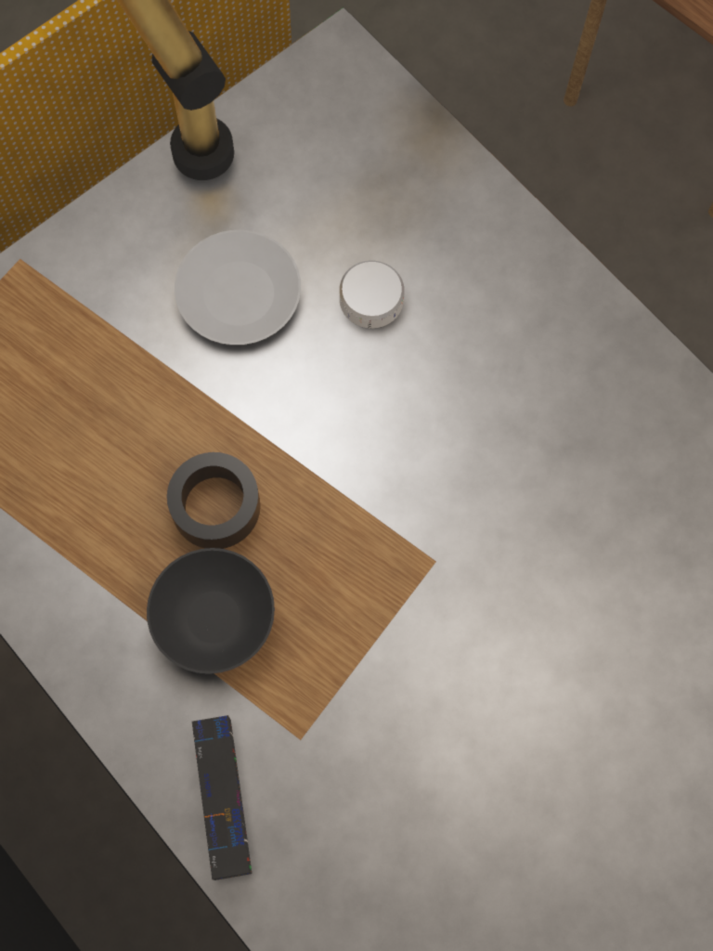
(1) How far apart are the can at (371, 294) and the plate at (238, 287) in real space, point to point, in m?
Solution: Close to 0.18 metres.
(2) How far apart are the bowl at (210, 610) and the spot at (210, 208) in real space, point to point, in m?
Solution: Close to 0.55 metres.
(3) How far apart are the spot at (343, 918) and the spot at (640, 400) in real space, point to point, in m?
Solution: Close to 0.74 metres.
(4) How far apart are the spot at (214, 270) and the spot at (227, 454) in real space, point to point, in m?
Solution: Close to 0.28 metres.
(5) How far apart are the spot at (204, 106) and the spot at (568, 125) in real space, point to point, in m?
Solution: Close to 1.25 metres.
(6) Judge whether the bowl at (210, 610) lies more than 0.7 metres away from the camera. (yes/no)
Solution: Yes.
